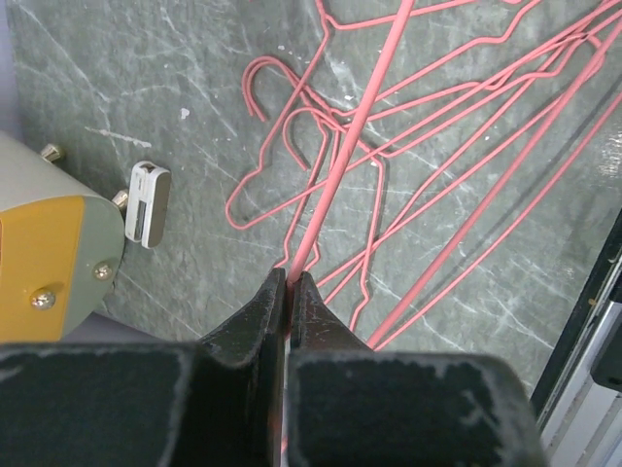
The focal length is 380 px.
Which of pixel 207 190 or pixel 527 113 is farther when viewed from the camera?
pixel 207 190

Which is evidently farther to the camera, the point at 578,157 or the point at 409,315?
the point at 409,315

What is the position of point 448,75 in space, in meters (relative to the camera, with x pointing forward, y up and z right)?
(0.326, 0.139, 0.120)

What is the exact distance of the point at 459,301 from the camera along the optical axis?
385mm

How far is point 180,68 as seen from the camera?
0.412 m

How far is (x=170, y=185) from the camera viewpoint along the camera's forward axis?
46.4cm

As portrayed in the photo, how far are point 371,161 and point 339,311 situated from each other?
0.570 ft

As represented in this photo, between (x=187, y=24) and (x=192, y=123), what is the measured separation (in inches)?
3.91

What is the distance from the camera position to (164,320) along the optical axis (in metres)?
0.543

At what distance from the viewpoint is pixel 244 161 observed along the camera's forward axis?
42.0 centimetres

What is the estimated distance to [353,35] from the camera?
0.343m

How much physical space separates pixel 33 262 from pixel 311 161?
0.294 meters

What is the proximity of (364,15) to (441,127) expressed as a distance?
0.121 meters

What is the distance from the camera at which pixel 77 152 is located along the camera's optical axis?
0.502 meters

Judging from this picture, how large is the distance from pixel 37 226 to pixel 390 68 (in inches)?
14.15

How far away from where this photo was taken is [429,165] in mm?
355

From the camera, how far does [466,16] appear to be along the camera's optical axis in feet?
1.012

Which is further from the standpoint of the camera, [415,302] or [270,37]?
[415,302]

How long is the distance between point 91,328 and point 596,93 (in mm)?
689

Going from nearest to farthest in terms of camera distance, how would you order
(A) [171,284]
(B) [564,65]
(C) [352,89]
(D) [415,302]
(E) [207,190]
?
(B) [564,65], (C) [352,89], (D) [415,302], (E) [207,190], (A) [171,284]

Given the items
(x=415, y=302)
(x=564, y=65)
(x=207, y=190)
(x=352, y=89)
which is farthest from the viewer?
(x=207, y=190)

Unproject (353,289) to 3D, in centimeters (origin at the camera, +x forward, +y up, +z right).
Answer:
(42.2, -5.9, 4.8)

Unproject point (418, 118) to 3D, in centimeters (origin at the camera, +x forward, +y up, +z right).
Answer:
(34.5, 10.7, 9.9)
